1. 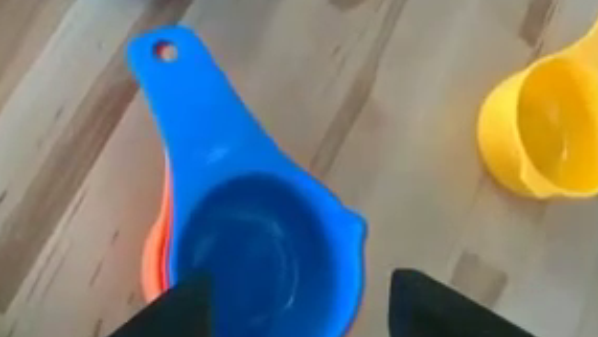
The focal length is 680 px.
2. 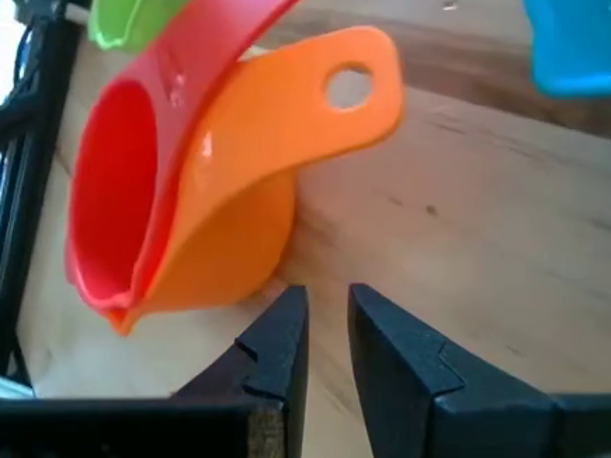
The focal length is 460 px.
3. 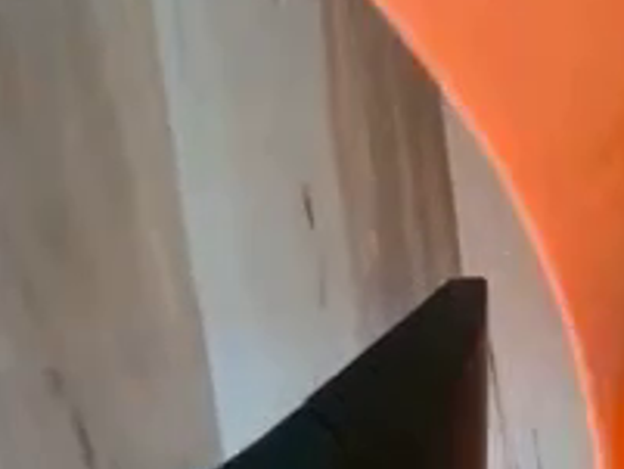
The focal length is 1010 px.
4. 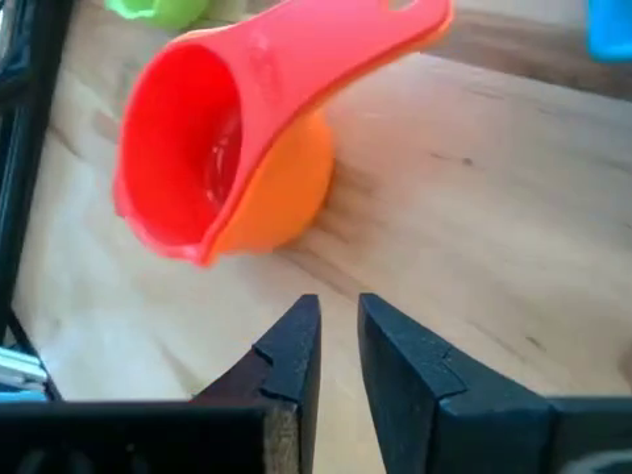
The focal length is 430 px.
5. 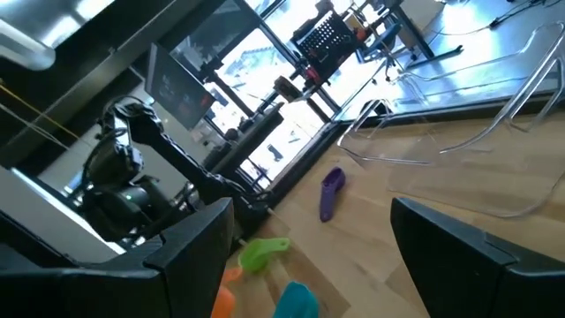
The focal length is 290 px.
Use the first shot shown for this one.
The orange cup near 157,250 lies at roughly 9.6 inches from the camera.
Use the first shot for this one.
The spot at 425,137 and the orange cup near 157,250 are 6.7 inches apart.
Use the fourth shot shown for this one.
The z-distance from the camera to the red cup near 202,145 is 7.7 inches.
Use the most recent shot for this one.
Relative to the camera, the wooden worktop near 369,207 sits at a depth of 18.1 inches.
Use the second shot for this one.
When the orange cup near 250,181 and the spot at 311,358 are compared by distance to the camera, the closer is the orange cup near 250,181.
